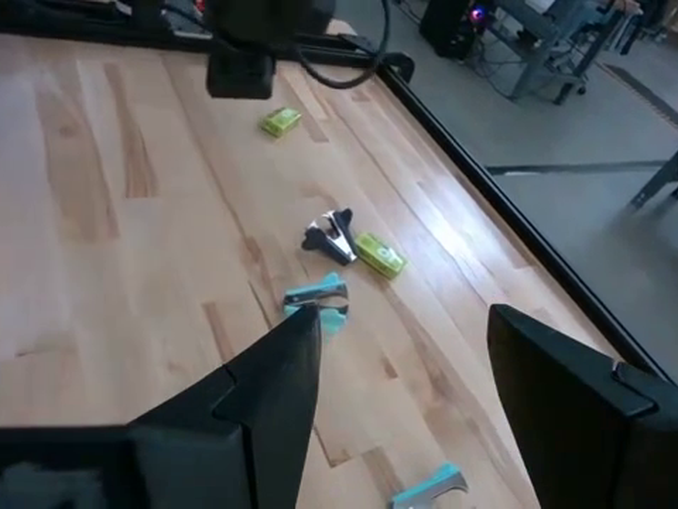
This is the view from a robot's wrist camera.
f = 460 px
Comparing how far point (545,89) and point (524,178) are from the camera, the farther is point (545,89).
Compared with point (75,71), point (504,30) is farther from the lens by 2.88 m.
Point (497,153) is more remote from the camera than point (373,151) by 2.04 m.
A string stretched from point (373,151) to point (75,71) would measure 0.36 m.
Point (534,98) appears at a camera distance of 3.43 m.
